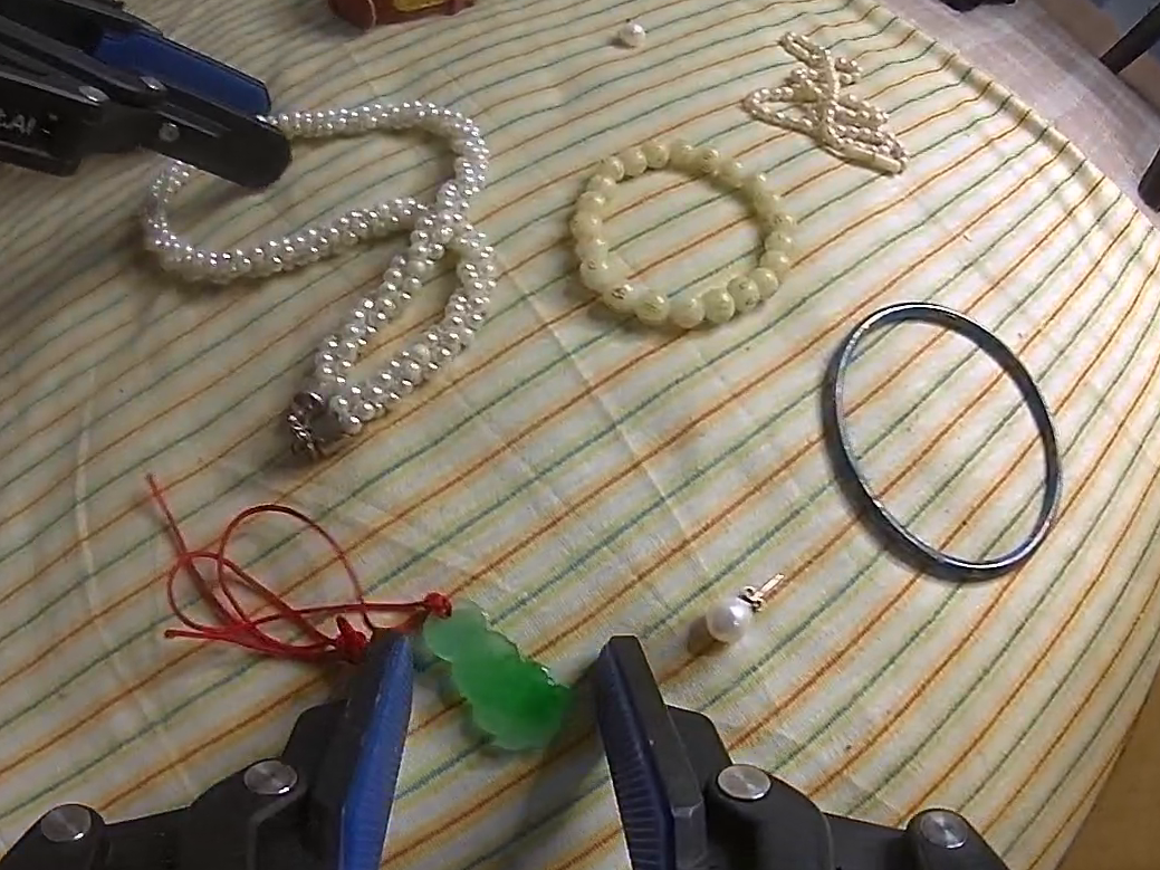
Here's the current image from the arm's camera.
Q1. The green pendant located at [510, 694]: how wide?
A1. It measures about 0.5 in.

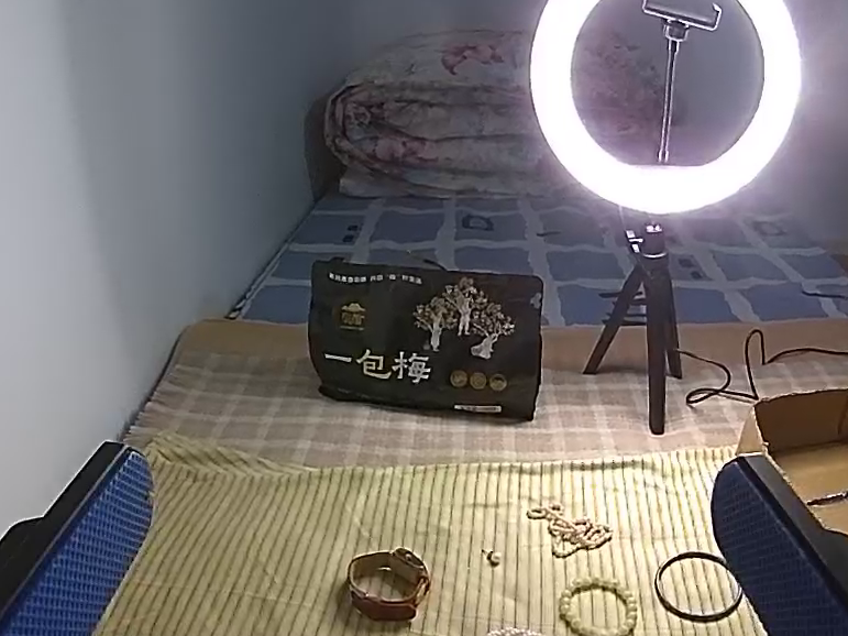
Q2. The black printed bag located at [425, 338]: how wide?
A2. It measures about 5.6 in.

